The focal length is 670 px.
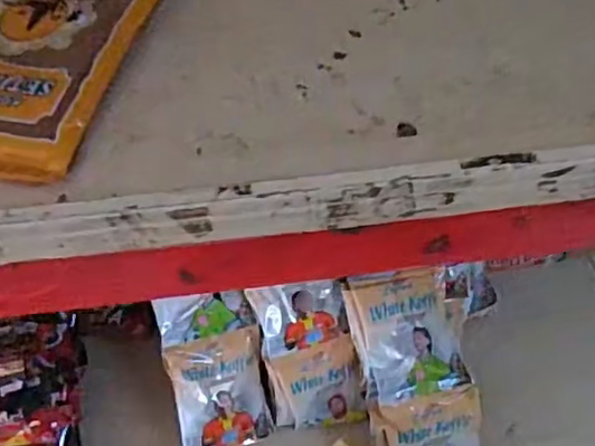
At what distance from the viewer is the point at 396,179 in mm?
267

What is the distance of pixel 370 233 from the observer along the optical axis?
0.294 m

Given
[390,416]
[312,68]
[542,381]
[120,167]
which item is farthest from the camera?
[542,381]

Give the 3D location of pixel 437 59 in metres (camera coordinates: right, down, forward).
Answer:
(0.069, -0.080, 0.329)

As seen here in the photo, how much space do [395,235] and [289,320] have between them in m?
0.276

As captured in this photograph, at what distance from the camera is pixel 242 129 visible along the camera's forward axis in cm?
30.6

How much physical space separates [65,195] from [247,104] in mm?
92

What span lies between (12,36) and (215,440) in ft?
1.221

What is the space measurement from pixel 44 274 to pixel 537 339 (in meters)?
0.528

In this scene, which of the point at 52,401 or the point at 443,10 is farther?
the point at 52,401

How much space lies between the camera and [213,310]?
1.851ft

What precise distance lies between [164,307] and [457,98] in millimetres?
338

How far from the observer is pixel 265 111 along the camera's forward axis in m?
0.313

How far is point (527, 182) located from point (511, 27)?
0.353 ft

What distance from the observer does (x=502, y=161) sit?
27.0cm

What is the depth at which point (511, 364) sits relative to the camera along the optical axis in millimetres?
659

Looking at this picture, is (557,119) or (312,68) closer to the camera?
(557,119)

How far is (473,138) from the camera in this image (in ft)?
0.977

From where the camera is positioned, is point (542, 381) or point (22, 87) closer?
point (22, 87)

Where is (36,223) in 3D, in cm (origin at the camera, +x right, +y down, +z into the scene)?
(-10.3, 0.0, 26.8)

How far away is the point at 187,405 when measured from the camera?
0.570 m

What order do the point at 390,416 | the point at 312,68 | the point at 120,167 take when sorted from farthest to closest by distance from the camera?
the point at 390,416
the point at 312,68
the point at 120,167

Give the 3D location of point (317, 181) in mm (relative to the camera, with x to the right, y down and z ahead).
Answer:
(8, -16, 267)
